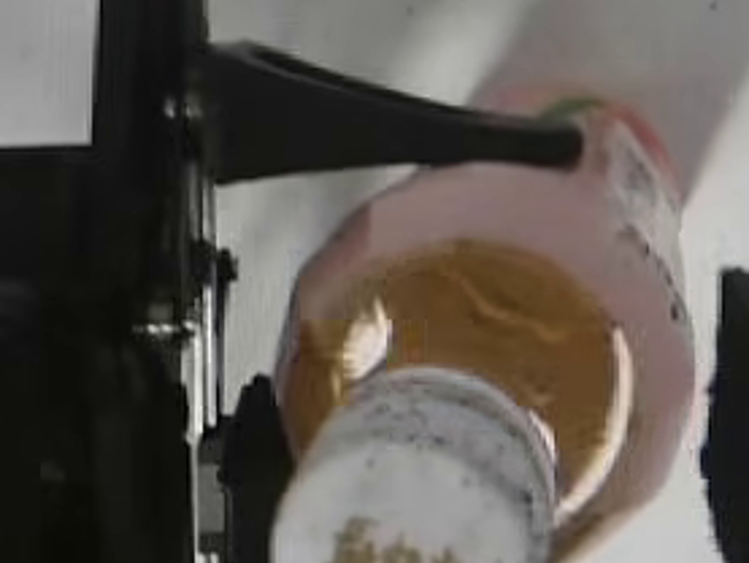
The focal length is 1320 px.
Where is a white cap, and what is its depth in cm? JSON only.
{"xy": [420, 499], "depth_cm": 13.5}
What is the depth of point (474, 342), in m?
0.17
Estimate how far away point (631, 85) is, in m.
0.35
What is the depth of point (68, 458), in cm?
22.8
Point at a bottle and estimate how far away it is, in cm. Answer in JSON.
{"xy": [509, 477], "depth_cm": 13.5}
